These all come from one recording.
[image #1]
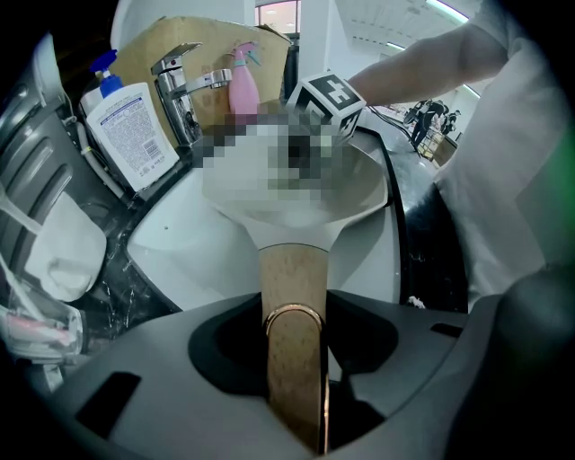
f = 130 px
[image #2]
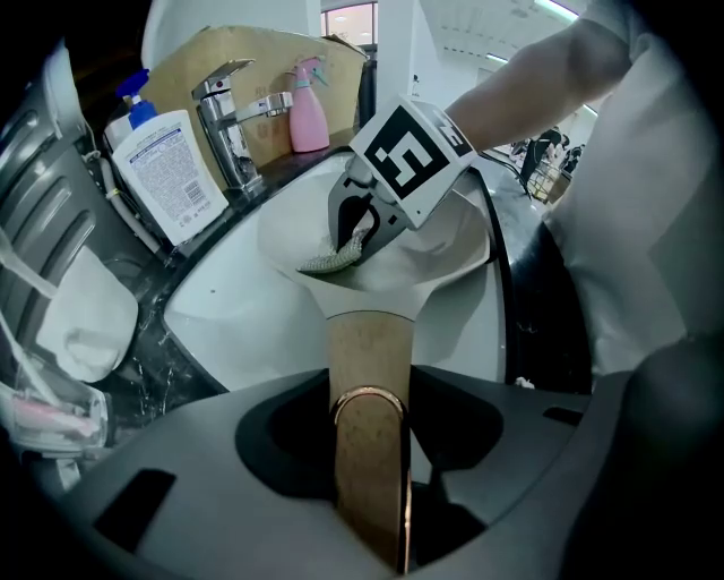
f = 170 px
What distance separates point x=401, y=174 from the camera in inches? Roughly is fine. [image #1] 6in.
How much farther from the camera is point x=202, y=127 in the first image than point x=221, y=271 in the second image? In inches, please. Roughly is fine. 3in.
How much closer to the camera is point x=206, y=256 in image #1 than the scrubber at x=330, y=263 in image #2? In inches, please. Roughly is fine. 2in.
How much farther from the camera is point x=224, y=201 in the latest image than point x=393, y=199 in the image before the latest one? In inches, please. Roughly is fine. 1in.
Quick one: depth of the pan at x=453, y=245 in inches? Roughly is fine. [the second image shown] 8in.
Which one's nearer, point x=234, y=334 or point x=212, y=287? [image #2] Point x=234, y=334.
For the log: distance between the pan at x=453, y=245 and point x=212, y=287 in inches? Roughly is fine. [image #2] 13in.
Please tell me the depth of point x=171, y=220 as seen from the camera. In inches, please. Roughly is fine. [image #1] 7in.
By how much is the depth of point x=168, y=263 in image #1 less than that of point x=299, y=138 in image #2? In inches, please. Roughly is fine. 6in.
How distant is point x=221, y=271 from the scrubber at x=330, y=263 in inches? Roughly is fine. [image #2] 6in.
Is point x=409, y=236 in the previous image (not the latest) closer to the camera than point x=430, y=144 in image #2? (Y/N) N.
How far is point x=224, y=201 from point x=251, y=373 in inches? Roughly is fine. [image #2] 9in.
